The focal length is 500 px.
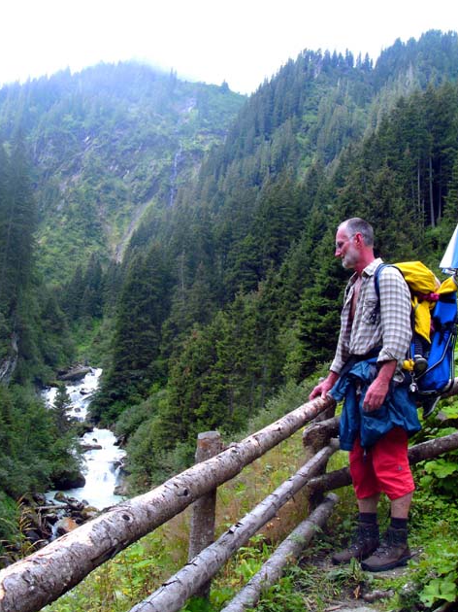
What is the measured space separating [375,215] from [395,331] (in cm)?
2816

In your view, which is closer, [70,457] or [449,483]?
[449,483]

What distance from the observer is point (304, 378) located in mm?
24395

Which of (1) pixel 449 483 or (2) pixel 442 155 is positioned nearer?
(1) pixel 449 483

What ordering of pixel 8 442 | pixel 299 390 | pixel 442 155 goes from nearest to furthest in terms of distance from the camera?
pixel 299 390 < pixel 8 442 < pixel 442 155

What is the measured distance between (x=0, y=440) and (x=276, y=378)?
1857 centimetres

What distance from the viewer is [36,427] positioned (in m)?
39.4

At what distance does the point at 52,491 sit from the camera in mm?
34642

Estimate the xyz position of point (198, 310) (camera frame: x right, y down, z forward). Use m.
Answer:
(-3.51, 0.51, 57.07)

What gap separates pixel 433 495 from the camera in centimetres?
478

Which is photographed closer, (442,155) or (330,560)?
(330,560)

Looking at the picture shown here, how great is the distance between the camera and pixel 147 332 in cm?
6140

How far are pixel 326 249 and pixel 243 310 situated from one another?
43.5 feet

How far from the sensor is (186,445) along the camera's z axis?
29.2 metres

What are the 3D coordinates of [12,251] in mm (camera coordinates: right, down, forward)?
(-26410, -6667, 60583)

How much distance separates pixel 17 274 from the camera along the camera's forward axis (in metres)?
60.7

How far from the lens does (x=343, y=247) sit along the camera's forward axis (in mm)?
4082

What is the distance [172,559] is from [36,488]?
31812 mm

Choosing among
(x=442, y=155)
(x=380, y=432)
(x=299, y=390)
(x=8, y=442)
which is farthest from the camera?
(x=442, y=155)

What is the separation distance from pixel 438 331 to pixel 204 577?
2521 mm

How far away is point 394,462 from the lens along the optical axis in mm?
3812

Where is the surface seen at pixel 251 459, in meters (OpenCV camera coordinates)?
(0.17, 1.12, 3.63)

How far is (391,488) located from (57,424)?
44896 mm
